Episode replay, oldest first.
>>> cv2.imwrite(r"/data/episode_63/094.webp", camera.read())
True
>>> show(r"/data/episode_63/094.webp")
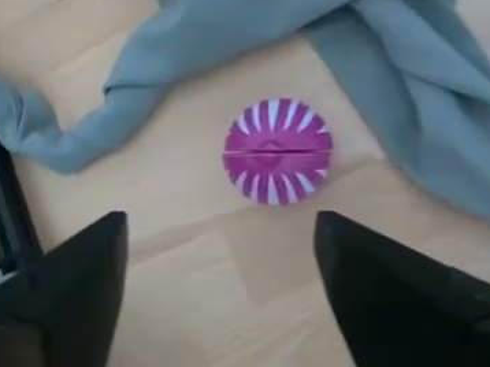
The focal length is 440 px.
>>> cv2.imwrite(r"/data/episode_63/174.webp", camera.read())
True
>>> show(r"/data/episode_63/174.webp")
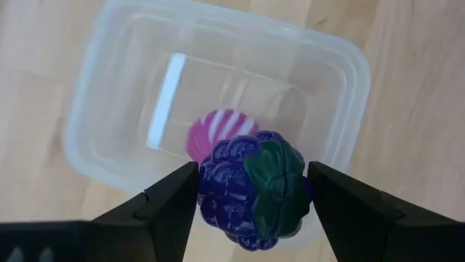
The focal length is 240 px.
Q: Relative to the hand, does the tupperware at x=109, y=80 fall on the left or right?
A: Left.
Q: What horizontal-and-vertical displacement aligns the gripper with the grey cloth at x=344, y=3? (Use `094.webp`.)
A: Right 70mm and up 52mm.
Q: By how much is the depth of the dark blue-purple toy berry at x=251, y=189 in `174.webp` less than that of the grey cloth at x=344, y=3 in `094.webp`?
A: 132mm.
